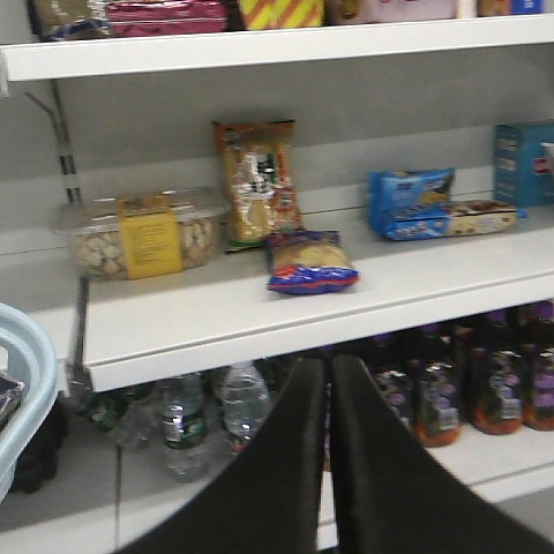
The yellow label at (x=148, y=225) — how wide is it in reality? Tell me briefly. Approximately 7.2 cm.
How far is the yellow label at (x=148, y=225) from where the picture was taken? Tell me briefly. It's about 77.1 cm away.
